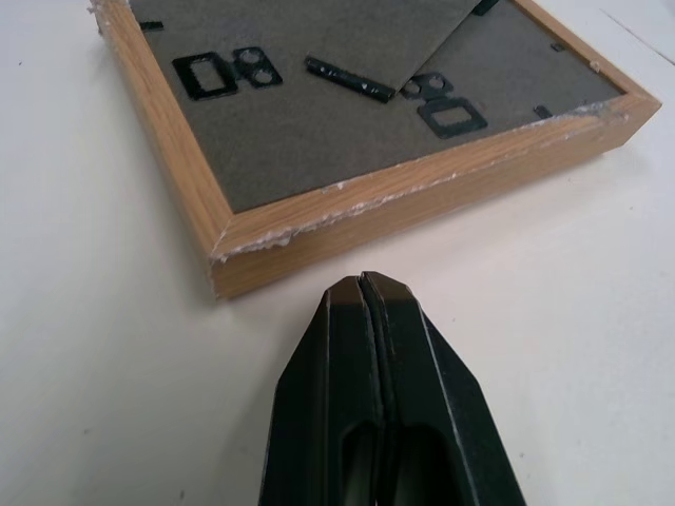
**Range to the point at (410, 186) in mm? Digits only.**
106

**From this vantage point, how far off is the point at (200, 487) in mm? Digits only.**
85

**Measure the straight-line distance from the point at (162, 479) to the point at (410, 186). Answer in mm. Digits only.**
87

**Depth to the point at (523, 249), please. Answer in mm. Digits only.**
137

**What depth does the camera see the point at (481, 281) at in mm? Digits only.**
127

